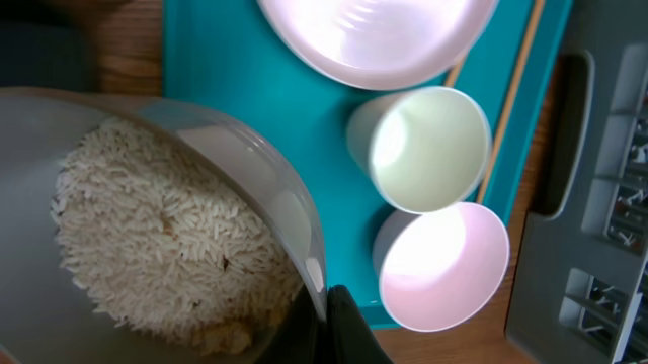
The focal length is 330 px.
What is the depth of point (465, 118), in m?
0.208
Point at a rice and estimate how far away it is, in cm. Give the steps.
Location: (178, 263)
Opposite edges: (61, 172), (262, 326)
Apparent span = sqrt((262 - 61)**2 + (326 - 172)**2) = 253 px
Real span ~ 9.6 cm
Depth = focal length * real span / apparent span = 330 * 9.6 / 253 = 12.5 cm
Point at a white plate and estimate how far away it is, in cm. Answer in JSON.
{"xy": [381, 44], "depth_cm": 25.0}
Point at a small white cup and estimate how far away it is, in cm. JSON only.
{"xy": [419, 142], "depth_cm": 25.7}
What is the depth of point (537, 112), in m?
0.290
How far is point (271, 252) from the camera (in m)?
0.125
